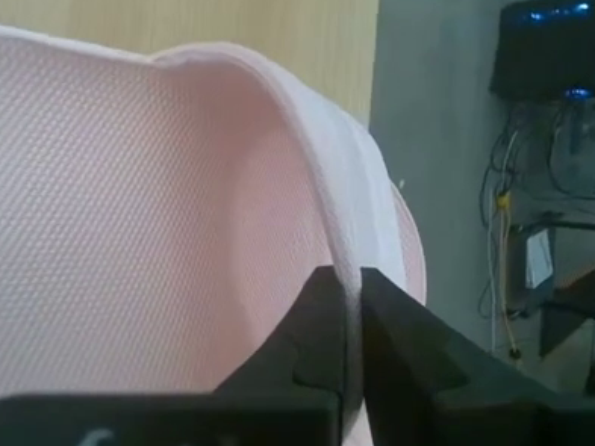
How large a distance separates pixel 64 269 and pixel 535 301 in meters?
3.23

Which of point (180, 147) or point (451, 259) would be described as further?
point (451, 259)

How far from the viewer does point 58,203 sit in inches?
4.88

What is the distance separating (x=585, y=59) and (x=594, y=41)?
0.09m

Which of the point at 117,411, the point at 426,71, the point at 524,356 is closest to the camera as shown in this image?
the point at 117,411

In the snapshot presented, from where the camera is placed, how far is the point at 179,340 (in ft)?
0.46

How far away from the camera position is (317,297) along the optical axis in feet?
0.28

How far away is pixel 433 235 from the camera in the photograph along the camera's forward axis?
228.2 centimetres

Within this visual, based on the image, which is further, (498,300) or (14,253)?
(498,300)

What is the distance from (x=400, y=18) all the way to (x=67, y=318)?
6.637 feet

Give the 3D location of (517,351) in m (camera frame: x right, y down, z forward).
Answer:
(1.379, 0.809, 3.125)

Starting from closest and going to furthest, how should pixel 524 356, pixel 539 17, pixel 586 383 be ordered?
1. pixel 539 17
2. pixel 524 356
3. pixel 586 383

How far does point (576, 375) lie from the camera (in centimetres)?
405.7

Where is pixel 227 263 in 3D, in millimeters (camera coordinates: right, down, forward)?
(-20, 12, 143)

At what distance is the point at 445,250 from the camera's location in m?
2.38

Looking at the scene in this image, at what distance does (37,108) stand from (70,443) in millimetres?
106

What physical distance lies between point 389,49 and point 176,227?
6.262ft

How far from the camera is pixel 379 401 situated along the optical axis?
0.07 m

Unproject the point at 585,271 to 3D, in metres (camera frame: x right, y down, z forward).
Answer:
(2.138, 0.359, 3.685)

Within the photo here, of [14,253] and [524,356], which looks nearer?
[14,253]

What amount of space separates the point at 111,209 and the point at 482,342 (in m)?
2.96

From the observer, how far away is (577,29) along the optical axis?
7.571 ft

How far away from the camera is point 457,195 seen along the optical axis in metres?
2.40
